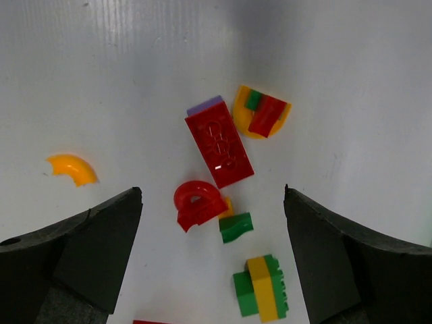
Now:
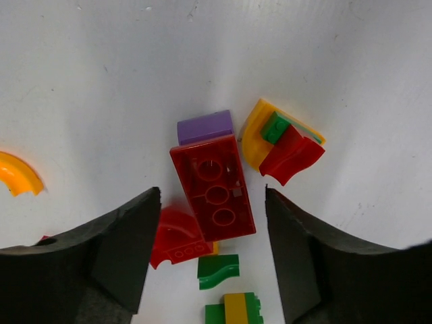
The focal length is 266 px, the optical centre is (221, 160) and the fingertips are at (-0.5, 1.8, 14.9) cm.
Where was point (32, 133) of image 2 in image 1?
[88, 137]
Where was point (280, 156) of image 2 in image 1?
[259, 115]
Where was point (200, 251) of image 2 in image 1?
[218, 209]
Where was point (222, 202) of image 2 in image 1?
[225, 152]
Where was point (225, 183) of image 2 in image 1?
[225, 138]
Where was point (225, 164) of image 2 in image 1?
[222, 123]
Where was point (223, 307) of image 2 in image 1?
[249, 274]
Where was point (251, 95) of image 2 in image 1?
[233, 84]
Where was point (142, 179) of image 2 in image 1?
[166, 161]
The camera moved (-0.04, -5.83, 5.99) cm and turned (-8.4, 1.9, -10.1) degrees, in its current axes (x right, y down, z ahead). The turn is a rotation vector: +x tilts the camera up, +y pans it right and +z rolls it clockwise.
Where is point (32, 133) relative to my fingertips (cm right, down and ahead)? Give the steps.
Same point in image 1: (88, 137)
Lens distortion: small
Corrected for the turn = (88, 137) rotated by (8.4, -1.9, 10.1) degrees = (82, 71)
Parallax in y = 71 − 133 = -62 px
Pixels from centre = 71 − 160 = -89 px
Depth = (focal length × move down − pixels from centre × move ahead) / parallax = (266 × (-5.83) − (-89) × 5.99) / (-62) = (-1550.78 − (-533.11)) / (-62) = -1017.67 / (-62) = 16.4 cm
Right of the camera ≈ -11.8 cm
Down from the camera ≈ -1.7 cm
From the fingertips = (right, down, depth) − fingertips = (-11.8, -1.7, 16.4) − (-0.5, 1.8, 14.9) = (-11.3, -3.5, 1.5) cm
Would closing now pinch that exact spot? no
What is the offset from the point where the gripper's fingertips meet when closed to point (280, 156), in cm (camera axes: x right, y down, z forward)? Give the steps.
Same point in image 1: (259, 115)
Lens distortion: small
Corrected for the turn = (259, 115) rotated by (8.4, -1.9, 10.1) degrees = (262, 81)
Parallax in y = 81 − 156 = -75 px
Pixels from centre = 81 − 160 = -79 px
Depth = (focal length × move down − pixels from centre × move ahead) / parallax = (266 × (-5.83) − (-79) × 5.99) / (-75) = (-1550.78 − (-473.21)) / (-75) = -1077.57 / (-75) = 14.4 cm
Right of the camera = (x − centre x) × depth / focal length = (280 − 221) × 14.4 / 266 = 3.2 cm
Down from the camera = (y − centre y) × depth / focal length = (156 − 160) × 14.4 / 266 = -0.2 cm
From the fingertips = (right, down, depth) − fingertips = (3.2, -0.2, 14.4) − (-0.5, 1.8, 14.9) = (3.7, -2.0, -0.5) cm
Would closing now pinch that exact spot? maybe
